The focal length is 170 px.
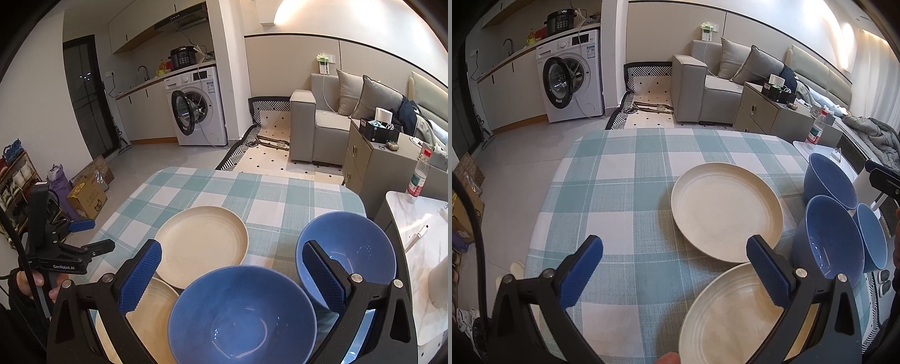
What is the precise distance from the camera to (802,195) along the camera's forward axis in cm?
32.7

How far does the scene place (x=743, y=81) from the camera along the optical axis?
1296 millimetres

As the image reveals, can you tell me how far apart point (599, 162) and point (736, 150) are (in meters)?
0.329

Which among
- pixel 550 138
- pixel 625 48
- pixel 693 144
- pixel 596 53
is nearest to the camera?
pixel 693 144

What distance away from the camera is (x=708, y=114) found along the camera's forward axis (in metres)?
1.308

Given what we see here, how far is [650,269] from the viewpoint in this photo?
0.209m

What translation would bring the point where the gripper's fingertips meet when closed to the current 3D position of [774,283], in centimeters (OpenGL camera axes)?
(5.2, -1.6, 6.3)

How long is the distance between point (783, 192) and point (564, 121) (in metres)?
1.806

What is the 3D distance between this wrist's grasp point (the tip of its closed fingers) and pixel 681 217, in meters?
0.134

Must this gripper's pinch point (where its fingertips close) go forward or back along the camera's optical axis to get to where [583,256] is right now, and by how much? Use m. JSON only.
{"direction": "back", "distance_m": 0.051}

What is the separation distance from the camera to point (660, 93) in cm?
180.5

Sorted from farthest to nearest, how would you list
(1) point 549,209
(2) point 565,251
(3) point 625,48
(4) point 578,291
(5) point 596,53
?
(3) point 625,48 → (5) point 596,53 → (1) point 549,209 → (2) point 565,251 → (4) point 578,291

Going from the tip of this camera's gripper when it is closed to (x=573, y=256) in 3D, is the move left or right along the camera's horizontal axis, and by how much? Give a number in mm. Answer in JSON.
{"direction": "left", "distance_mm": 56}

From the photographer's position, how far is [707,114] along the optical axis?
130.7cm

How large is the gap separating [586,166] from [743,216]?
32.4 cm

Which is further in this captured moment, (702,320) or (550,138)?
(550,138)

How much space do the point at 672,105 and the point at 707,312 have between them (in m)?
1.648

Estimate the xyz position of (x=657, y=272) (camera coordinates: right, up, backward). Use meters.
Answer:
(-0.024, -0.114, -0.207)

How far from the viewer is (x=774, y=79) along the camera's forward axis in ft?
2.594

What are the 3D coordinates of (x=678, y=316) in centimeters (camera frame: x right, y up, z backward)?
(0.4, -16.2, -16.8)

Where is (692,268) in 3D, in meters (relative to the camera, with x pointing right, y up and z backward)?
(0.024, -0.112, -0.215)

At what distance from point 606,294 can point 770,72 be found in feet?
5.963

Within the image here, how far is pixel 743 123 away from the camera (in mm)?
1036

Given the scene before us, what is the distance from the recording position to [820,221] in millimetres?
222

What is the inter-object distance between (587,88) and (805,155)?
1.628 m

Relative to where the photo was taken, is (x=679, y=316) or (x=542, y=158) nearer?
(x=679, y=316)

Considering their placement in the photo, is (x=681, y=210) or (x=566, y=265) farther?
(x=681, y=210)
